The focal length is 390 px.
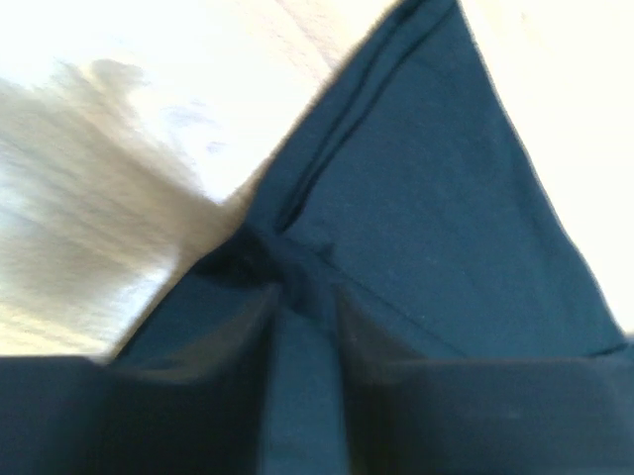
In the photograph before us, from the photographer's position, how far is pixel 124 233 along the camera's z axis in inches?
5.90

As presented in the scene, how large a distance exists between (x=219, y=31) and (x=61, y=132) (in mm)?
67

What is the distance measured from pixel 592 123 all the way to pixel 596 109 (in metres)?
0.01

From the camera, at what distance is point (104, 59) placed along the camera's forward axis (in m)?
0.13

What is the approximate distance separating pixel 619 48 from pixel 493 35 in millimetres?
141

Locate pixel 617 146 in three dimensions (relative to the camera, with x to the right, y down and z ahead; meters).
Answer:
(0.253, -0.082, 0.325)

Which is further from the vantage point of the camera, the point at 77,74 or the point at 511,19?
the point at 511,19

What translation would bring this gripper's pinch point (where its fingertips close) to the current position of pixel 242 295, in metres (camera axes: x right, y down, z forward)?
(-0.029, 0.007, 0.025)

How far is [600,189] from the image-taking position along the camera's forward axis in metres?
0.33

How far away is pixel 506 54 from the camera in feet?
0.74

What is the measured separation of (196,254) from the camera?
168 mm

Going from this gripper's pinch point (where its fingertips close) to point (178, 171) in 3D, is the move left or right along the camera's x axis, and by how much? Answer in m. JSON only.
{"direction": "left", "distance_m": 0.050}

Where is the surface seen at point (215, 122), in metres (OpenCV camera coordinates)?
(-0.042, -0.048, 0.154)

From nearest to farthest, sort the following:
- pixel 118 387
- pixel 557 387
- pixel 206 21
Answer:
pixel 557 387 → pixel 118 387 → pixel 206 21

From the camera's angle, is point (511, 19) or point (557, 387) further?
point (511, 19)

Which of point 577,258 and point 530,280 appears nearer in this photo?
point 530,280

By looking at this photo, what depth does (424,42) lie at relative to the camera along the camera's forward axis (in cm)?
19.1

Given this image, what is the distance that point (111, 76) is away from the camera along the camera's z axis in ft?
0.43

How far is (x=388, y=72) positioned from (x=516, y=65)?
0.327 ft

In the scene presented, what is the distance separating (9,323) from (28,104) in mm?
78

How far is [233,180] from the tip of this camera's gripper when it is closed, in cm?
5.5

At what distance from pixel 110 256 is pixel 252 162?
0.224ft

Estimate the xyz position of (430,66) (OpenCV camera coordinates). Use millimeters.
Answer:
(57, -90, 197)

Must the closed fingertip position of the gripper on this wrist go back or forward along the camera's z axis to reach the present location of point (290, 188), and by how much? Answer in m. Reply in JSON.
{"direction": "forward", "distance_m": 0.029}

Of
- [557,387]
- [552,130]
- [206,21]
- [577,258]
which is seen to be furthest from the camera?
[577,258]

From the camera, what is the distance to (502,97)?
23.4 cm

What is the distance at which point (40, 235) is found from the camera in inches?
5.35
